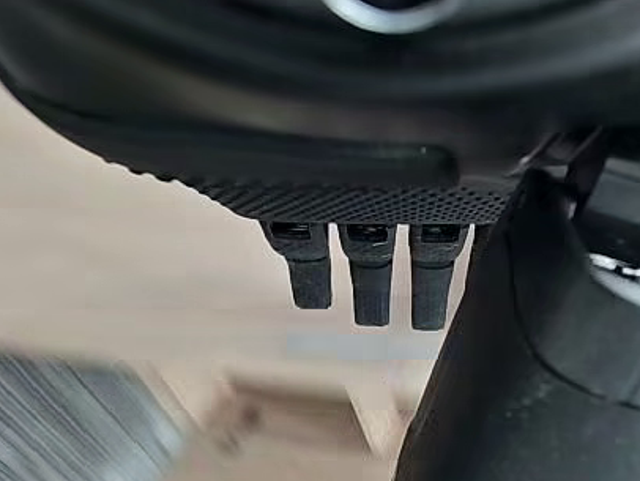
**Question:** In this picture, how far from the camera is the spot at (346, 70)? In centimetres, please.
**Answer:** 4.8 cm

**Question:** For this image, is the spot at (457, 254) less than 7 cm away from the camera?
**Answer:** no

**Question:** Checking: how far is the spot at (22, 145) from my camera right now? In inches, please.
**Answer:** 9.4 in

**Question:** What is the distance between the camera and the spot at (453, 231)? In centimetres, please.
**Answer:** 11.6 cm

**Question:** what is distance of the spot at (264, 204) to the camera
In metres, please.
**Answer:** 0.092 m

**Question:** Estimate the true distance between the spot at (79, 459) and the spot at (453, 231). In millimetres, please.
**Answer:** 892 mm

